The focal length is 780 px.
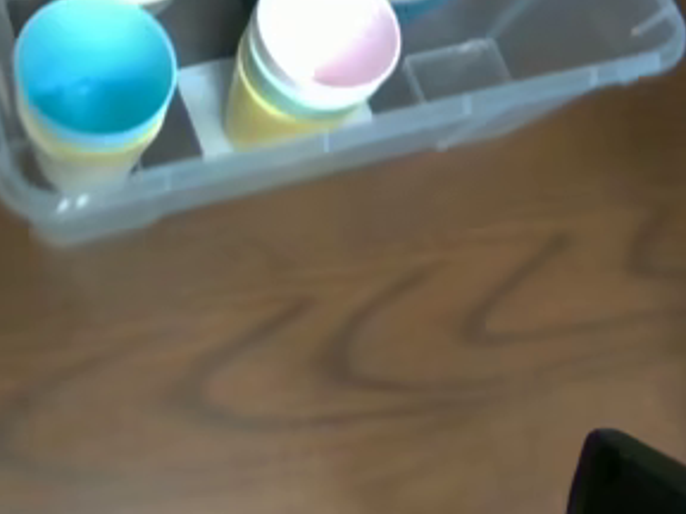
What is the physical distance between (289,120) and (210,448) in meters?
0.191

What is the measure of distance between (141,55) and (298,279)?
18.2 centimetres

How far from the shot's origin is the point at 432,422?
497 mm

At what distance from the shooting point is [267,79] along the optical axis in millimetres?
386

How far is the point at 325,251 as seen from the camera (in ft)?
1.637

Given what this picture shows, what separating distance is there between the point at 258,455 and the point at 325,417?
0.153ft

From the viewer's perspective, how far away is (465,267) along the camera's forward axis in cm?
53.1

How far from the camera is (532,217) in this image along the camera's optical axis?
55.8cm

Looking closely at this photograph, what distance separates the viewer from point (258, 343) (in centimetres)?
46.8

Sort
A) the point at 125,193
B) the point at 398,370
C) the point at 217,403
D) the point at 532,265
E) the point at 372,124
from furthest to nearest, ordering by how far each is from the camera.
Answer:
the point at 532,265 → the point at 398,370 → the point at 217,403 → the point at 372,124 → the point at 125,193

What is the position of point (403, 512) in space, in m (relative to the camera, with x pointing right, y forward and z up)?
(0.032, 0.476, -0.148)

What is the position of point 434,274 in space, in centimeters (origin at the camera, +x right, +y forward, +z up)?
(5.6, 52.2, -1.1)

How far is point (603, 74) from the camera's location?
0.438 metres

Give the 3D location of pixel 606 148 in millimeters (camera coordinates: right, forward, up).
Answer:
(183, 594, 79)

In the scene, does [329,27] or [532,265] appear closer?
[329,27]

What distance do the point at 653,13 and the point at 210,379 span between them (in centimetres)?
32.5

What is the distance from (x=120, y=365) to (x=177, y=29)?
0.223m

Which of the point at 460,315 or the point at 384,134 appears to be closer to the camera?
the point at 384,134

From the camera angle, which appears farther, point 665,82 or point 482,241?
point 665,82

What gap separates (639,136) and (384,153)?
0.204 meters

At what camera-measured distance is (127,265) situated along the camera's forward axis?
1.476 ft

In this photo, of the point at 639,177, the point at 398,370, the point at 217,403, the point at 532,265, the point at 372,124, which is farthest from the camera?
the point at 639,177

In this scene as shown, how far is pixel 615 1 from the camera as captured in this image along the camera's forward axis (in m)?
0.481
